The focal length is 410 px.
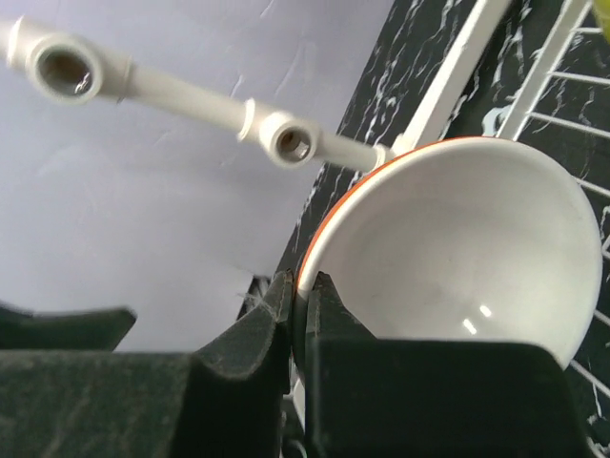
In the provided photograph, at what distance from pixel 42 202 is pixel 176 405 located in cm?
60.2

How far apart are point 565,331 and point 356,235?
8.5 cm

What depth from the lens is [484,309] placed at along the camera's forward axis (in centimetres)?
16.2

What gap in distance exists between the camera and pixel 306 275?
125 millimetres

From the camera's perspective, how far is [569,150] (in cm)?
26.7

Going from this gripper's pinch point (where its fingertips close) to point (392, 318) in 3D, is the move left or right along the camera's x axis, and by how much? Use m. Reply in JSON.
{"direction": "right", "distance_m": 0.035}

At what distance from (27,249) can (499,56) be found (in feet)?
1.972

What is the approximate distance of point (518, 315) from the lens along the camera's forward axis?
0.156 meters

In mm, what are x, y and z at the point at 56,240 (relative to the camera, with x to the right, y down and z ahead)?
(-332, 16, 568)

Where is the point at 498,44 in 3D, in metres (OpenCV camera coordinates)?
(0.166, -0.157, 0.343)

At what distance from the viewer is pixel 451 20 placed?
1.332 ft

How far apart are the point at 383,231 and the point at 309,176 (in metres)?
0.469

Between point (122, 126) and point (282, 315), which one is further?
point (122, 126)

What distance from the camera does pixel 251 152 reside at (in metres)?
0.584

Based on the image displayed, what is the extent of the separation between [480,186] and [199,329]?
0.643 meters

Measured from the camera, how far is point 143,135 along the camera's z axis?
536 millimetres

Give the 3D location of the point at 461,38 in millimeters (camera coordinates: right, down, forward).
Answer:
(136, -164, 349)

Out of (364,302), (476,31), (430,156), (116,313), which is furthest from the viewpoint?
(476,31)

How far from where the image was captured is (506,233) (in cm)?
15.0

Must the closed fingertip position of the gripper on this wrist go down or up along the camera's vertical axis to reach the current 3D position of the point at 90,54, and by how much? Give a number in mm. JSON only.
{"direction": "up", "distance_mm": 120}

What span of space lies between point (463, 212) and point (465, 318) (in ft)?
0.152

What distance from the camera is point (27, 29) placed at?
0.250 metres

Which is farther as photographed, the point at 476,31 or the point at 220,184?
the point at 220,184

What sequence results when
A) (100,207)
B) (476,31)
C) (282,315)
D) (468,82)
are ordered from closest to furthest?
(282,315)
(476,31)
(468,82)
(100,207)

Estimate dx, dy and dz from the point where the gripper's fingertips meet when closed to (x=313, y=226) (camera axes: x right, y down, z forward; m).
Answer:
(0.012, -0.022, 0.421)

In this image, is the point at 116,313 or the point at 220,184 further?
the point at 220,184

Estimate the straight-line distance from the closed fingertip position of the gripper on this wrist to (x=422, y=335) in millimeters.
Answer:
56
